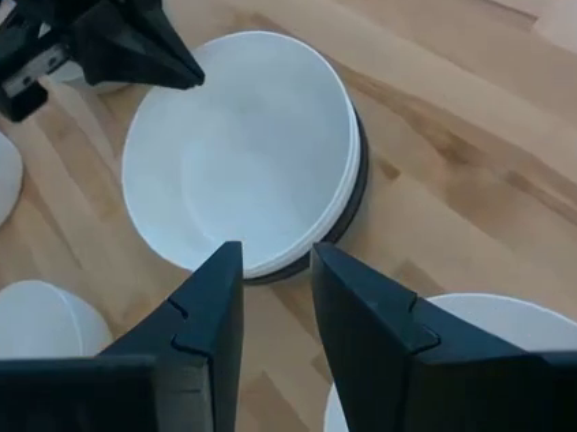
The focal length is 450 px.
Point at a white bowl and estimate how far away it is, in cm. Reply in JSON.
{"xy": [242, 153], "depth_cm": 32.6}
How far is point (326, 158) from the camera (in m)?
0.281
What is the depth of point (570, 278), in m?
0.260
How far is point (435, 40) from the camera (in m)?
0.347
